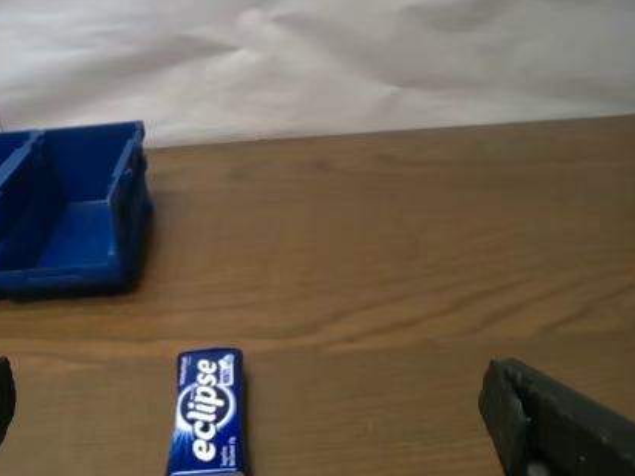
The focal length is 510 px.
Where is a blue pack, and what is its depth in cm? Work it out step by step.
Location: (209, 429)
Endpoints: (175, 412), (242, 409)
Apparent size = √((242 - 175)² + (412 - 409)²) = 67 px
Real size ≈ 3.5 cm
Depth = focal length · real size / apparent size = 510 · 3.5 / 67 = 26.6 cm
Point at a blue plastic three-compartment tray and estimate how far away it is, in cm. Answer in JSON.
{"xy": [3, 214], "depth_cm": 37.8}
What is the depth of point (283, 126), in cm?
61.4
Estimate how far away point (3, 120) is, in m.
0.592
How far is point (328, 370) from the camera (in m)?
0.309
